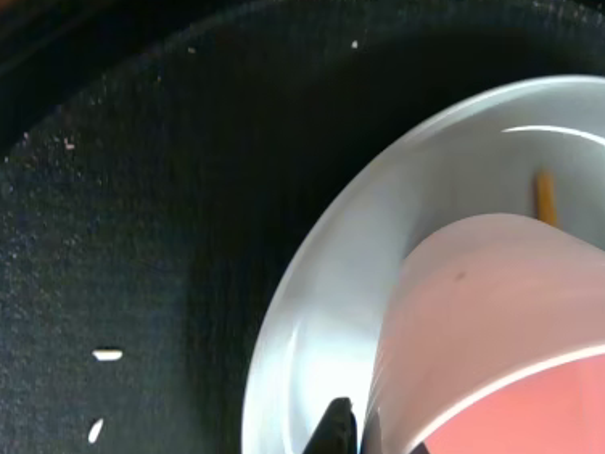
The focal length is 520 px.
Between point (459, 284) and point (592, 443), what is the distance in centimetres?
5.2

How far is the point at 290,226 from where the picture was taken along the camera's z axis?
146 millimetres

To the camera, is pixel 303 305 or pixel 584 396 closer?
pixel 584 396

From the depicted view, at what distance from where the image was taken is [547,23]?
0.15 meters

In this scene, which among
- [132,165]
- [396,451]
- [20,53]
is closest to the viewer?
[396,451]

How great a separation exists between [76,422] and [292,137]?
0.306 feet

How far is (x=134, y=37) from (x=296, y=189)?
5.3 centimetres

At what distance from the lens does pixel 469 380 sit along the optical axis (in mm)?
68

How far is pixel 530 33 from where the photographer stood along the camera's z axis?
0.15m

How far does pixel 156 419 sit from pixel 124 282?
0.129 ft

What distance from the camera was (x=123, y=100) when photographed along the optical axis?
133mm

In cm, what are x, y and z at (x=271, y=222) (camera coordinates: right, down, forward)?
(-0.8, -0.1, 14.5)

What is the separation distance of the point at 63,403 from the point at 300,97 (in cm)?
10.0

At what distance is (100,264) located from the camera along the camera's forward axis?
0.14 meters

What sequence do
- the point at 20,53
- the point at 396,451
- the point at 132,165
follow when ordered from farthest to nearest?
the point at 132,165, the point at 20,53, the point at 396,451

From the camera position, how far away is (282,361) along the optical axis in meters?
0.14

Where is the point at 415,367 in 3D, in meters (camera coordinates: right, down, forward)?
(0.019, 0.023, 0.084)

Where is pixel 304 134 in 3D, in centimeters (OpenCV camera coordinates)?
(0.1, -2.5, 14.3)

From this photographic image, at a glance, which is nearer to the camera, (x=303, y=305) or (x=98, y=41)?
(x=98, y=41)

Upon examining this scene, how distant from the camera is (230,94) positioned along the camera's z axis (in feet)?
0.45

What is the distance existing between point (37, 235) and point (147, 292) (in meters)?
0.03

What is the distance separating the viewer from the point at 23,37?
0.11m

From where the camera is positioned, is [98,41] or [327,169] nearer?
[98,41]
